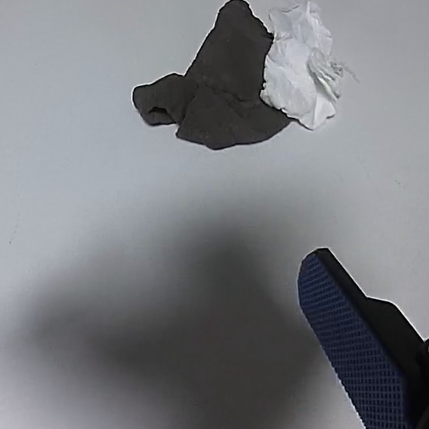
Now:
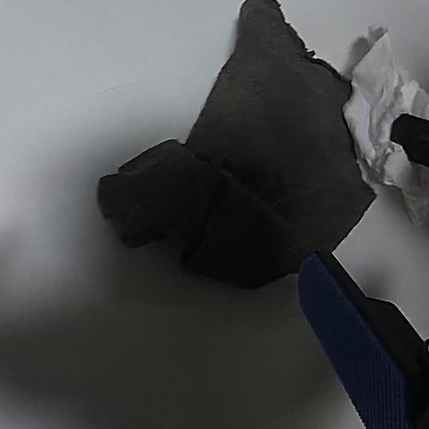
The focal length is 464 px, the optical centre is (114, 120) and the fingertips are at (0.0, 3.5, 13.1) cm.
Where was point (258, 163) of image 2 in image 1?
[223, 85]
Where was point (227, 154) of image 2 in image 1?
[205, 79]
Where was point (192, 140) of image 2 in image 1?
[187, 74]
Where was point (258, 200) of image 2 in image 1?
[221, 100]
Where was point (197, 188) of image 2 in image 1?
[186, 90]
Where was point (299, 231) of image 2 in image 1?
[245, 123]
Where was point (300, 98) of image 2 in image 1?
[252, 54]
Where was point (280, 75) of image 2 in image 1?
[241, 42]
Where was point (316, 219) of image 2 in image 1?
[255, 120]
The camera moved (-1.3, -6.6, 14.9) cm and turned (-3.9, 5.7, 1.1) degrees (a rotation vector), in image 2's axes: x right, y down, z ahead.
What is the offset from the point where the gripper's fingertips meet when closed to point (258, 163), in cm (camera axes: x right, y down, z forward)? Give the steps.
Match in image 1: (223, 85)
Lens distortion: small
Corrected for the turn = (223, 85) rotated by (3.9, -5.7, -1.1) degrees = (175, 52)
Disparity in y = 52 - 163 = -111 px
Pixels from centre = 52 - 120 = -68 px
Depth = (focal length * move down - pixels from centre * move ahead) / disparity = (464 * (-6.6) - (-68) * 14.9) / (-111) = (-3062.4 - (-1013.2)) / (-111) = -2049.2 / (-111) = 18.5 cm
Right of the camera ≈ 6.0 cm
Down from the camera ≈ 1.8 cm
Offset = (right, down, depth) - fingertips = (6.0, 1.8, 18.5) - (0.0, 3.5, 13.1) = (6.0, -1.7, 5.4) cm
If I closed now, would that point be between the fingertips? no
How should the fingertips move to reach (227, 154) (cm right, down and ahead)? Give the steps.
Match in image 1: (205, 79)
Lens distortion: small
Corrected for the turn = (205, 79) rotated by (3.9, -5.7, -1.1) degrees = (157, 46)
Disparity in y = 46 - 154 = -108 px
Pixels from centre = 46 - 120 = -74 px
Depth = (focal length * move down - pixels from centre * move ahead) / disparity = (464 * (-6.6) - (-74) * 14.9) / (-108) = (-3062.4 - (-1102.6)) / (-108) = -1959.8 / (-108) = 18.1 cm
Right of the camera = (x - centre x) * depth / focal length = (227 - 114) * 18.1 / 464 = 4.4 cm
Down from the camera = (y - centre y) * depth / focal length = (154 - 120) * 18.1 / 464 = 1.3 cm
Offset = (right, down, depth) - fingertips = (4.4, 1.3, 18.1) - (0.0, 3.5, 13.1) = (4.4, -2.2, 5.0) cm
If I closed now, would that point be between the fingertips? no
